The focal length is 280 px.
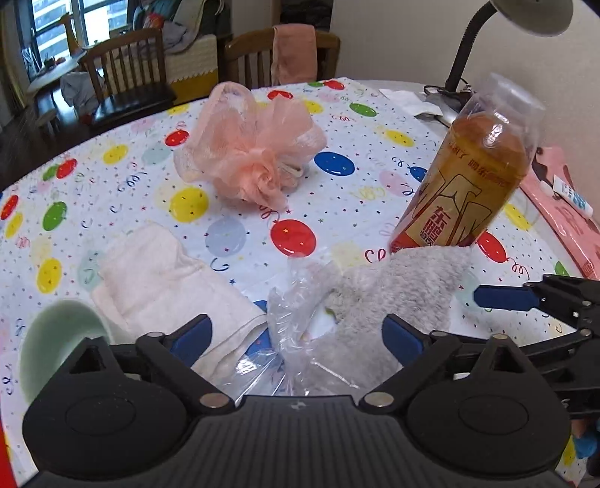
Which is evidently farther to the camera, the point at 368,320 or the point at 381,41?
the point at 381,41

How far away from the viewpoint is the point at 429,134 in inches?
15.97

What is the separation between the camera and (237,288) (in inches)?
8.93

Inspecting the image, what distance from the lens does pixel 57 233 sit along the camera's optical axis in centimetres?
24.1

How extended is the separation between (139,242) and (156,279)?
0.050 meters

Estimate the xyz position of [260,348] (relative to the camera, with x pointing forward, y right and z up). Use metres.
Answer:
(0.199, -0.027, -0.072)

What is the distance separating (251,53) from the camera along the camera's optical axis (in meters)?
0.729

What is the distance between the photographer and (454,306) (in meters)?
0.230

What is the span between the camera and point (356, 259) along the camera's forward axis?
0.826 feet

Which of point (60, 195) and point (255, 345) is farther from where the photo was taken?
point (60, 195)

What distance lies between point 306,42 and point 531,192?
0.821 meters

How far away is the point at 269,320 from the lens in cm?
19.2

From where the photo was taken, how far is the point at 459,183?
16.1 centimetres

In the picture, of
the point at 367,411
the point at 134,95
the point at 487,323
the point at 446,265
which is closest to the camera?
the point at 367,411

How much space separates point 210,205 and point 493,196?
0.253m

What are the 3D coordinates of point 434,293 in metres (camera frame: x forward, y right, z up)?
(0.181, 0.097, -0.030)

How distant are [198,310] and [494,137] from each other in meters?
0.239

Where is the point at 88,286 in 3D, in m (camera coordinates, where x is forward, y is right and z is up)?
(0.211, -0.197, -0.034)

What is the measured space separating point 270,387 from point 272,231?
14.0 centimetres

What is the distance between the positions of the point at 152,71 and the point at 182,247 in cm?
154.2

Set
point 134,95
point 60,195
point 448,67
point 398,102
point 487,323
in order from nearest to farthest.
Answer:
1. point 487,323
2. point 60,195
3. point 398,102
4. point 448,67
5. point 134,95

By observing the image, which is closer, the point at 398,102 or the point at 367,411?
the point at 367,411

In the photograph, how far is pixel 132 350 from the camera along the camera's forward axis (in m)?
0.079
